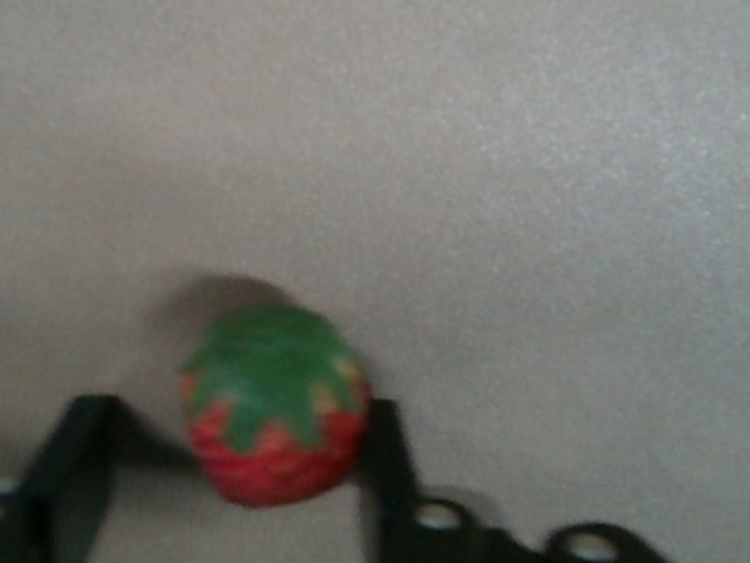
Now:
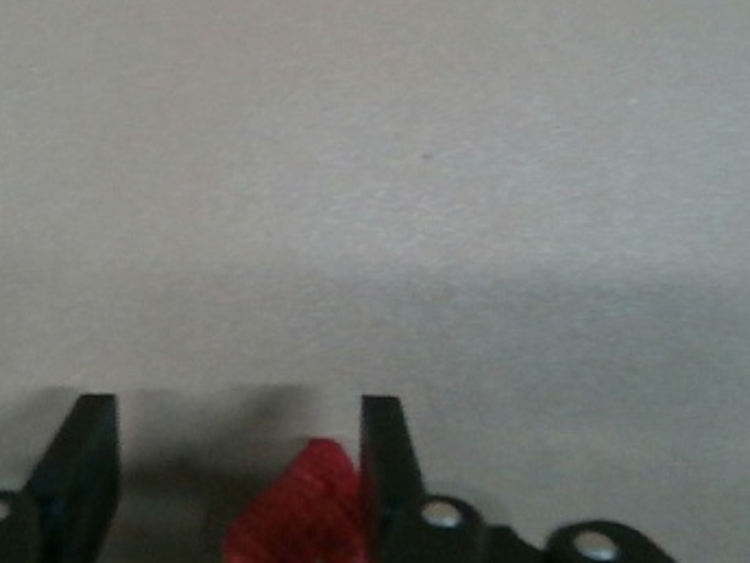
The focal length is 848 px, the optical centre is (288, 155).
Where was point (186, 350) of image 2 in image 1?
[651, 87]
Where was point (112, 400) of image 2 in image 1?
moved
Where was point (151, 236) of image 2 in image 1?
out of view
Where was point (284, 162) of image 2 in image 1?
out of view
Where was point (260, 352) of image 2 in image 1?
[720, 120]
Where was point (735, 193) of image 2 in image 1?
out of view
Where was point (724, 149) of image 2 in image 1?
out of view
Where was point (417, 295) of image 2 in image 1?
out of view
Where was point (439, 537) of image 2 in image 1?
on the gripper
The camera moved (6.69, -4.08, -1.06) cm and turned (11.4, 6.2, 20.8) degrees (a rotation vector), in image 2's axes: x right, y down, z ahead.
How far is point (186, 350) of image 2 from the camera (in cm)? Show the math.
Match in image 1: (651, 87)
Lens distortion: small
Corrected for the turn = (651, 87) rotated by (-11.4, -6.2, -20.8) degrees = (530, 149)
Shift in x = 530 − 186 = 344 px
Pixels from centre = 530 − 288 = 242 px
Depth = (focal length × move right − pixels from centre × move ahead) ÷ shift = (848 × 6.69 − 242 × (-1.06)) ÷ 344 = (5673.12 − (-256.52)) ÷ 344 = 5929.64 ÷ 344 = 17.2 cm
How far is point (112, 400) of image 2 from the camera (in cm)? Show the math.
Match in image 1: it moved, so can't triangulate
Depth by eye ≈ 16.0 cm
